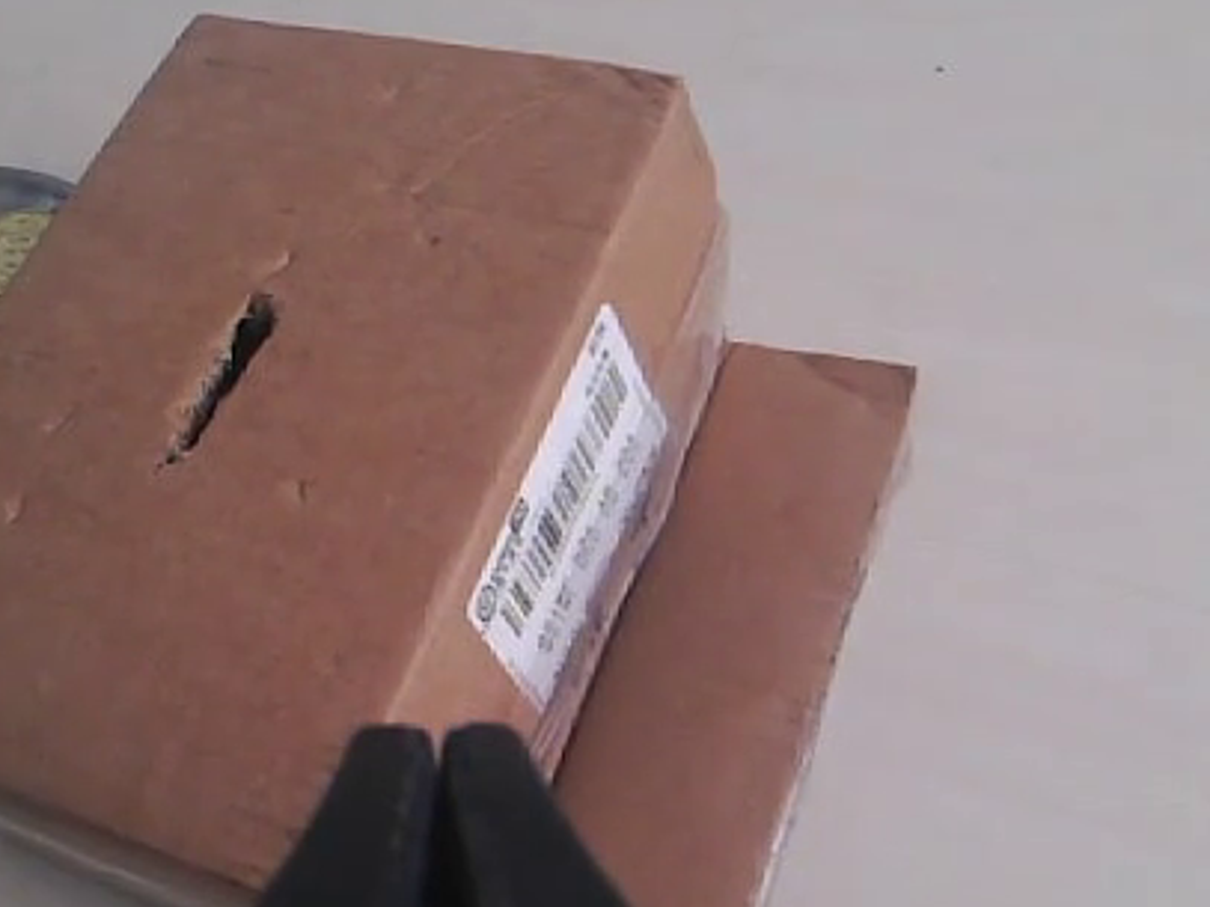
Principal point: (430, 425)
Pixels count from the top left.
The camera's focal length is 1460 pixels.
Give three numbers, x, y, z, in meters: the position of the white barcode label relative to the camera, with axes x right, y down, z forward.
(0.035, 0.006, 0.308)
